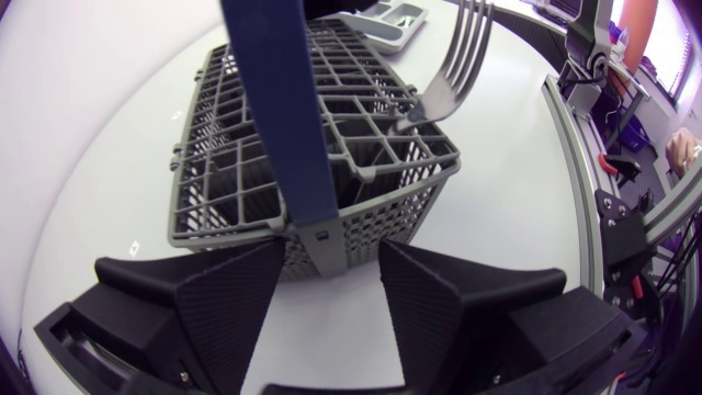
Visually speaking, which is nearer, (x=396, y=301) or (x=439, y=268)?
(x=439, y=268)

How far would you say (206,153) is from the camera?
0.125 metres

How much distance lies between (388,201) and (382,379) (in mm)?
150

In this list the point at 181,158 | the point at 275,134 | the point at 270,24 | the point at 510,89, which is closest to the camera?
the point at 270,24

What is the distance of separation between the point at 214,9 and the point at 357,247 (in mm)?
836

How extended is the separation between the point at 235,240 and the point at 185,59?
0.603 m

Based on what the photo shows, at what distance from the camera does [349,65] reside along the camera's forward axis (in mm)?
163

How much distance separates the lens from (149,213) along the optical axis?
0.241m

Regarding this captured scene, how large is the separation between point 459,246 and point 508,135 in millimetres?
187

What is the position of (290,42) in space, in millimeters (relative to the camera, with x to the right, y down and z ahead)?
(-11, -30, 48)

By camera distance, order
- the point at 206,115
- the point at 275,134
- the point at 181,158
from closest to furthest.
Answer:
1. the point at 275,134
2. the point at 181,158
3. the point at 206,115

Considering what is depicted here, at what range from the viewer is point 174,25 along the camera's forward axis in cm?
48.0

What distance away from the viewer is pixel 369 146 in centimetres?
12.5

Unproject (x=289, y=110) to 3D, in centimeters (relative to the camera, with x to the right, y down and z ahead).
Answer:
(-1.3, -1.8, 6.2)

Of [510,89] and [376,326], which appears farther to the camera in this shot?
[510,89]

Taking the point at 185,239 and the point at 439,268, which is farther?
the point at 185,239

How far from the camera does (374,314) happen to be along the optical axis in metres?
0.180

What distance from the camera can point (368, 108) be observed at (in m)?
0.141

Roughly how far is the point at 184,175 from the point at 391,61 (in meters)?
0.373

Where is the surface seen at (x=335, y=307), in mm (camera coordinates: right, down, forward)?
(-5, 105, 184)

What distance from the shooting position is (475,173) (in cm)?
25.1

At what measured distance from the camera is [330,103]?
14.1 cm

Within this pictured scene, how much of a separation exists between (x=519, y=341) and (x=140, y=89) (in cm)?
70.6
